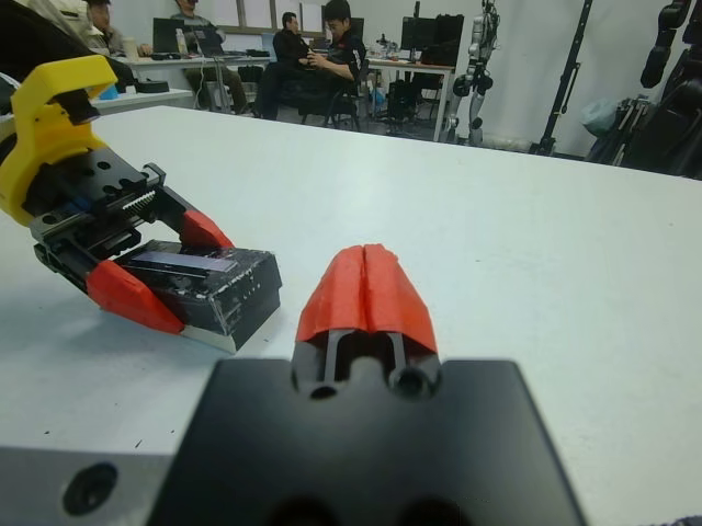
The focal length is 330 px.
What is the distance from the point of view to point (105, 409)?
123mm

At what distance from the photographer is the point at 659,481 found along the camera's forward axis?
0.358ft

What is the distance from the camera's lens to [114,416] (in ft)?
0.396

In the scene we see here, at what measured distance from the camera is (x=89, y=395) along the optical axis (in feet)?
0.418

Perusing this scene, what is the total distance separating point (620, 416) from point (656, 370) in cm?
4.2

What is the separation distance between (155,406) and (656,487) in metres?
0.181

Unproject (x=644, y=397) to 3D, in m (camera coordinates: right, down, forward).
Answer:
(0.121, 0.049, 0.139)

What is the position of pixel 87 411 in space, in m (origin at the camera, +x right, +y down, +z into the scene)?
(-0.103, 0.048, 0.122)

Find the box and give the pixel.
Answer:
[216, 329]

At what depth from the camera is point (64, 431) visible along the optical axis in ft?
0.377

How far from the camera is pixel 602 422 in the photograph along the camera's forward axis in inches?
5.04

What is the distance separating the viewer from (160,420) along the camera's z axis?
120mm

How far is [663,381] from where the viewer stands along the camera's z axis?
0.477 ft
